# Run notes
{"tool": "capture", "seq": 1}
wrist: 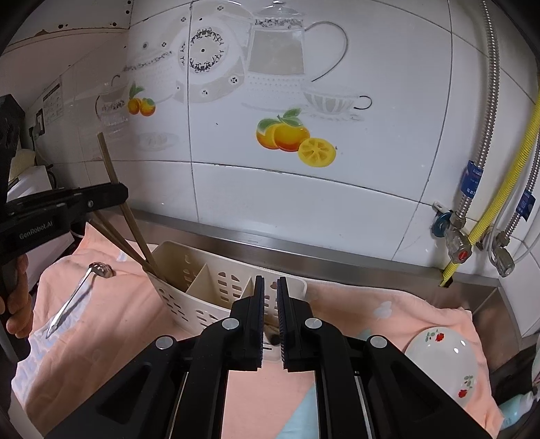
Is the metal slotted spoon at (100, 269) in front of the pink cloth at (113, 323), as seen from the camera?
Nope.

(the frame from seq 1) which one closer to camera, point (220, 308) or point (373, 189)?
Point (220, 308).

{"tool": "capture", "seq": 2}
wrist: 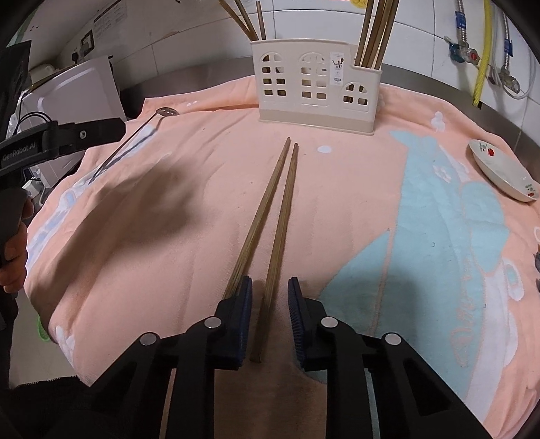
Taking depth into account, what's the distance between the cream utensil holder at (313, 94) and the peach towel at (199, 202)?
Approx. 225 mm.

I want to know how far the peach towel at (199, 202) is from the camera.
Approx. 194 mm.

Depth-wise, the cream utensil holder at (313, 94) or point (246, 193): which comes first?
Point (246, 193).

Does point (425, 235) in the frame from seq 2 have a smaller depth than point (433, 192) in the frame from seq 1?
Yep.

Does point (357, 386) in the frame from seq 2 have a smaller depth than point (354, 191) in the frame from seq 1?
Yep.

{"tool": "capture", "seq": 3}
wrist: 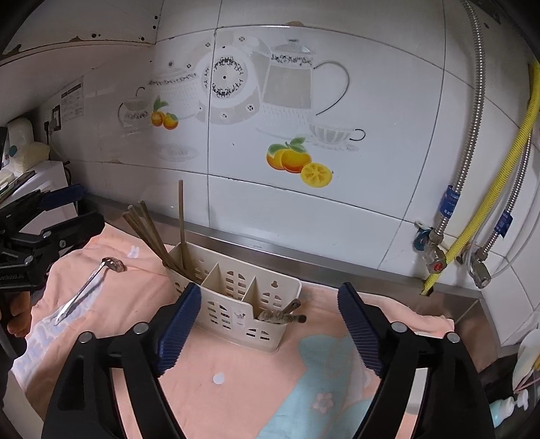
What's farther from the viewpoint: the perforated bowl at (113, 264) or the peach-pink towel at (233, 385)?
The perforated bowl.

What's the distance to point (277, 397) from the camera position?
Approx. 243 mm.

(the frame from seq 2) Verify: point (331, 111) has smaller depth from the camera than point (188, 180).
Nope.

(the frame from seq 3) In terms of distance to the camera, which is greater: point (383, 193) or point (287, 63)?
Point (383, 193).

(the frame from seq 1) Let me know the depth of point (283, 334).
Approx. 76 mm.

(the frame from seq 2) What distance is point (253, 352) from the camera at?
Approx. 101 mm.

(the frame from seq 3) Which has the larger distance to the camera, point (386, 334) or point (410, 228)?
Point (410, 228).

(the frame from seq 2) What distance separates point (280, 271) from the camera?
Approx. 138 mm.

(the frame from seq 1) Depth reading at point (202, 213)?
Approx. 340 mm.

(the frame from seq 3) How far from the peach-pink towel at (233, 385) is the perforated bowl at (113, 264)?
Approx. 361 mm.

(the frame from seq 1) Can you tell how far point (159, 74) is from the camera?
Approx. 221 mm.

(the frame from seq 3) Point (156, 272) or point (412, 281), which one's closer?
Point (412, 281).

